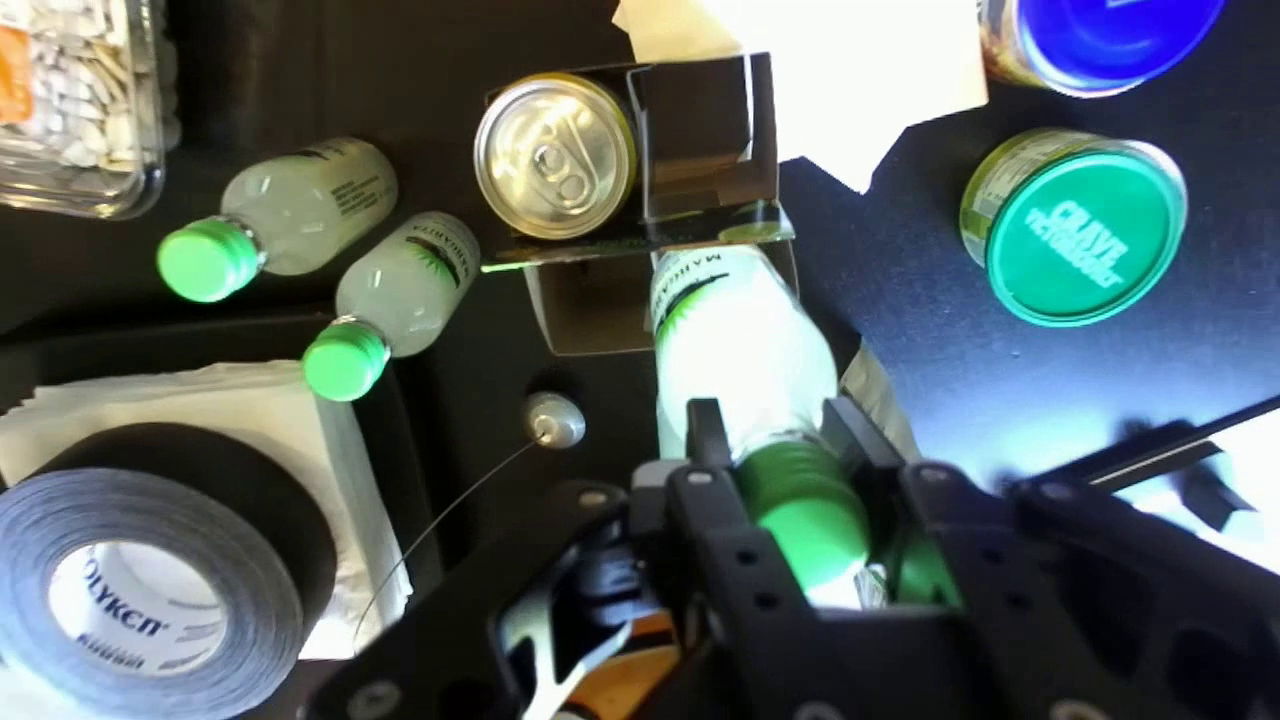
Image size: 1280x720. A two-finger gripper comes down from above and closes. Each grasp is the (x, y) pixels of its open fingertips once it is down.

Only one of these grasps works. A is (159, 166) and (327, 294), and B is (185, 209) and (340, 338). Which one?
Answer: A

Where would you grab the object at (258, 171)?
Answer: [[172, 175], [314, 289]]

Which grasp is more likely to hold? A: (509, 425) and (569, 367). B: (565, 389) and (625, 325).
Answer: A

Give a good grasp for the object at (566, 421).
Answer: [[506, 399], [603, 414]]

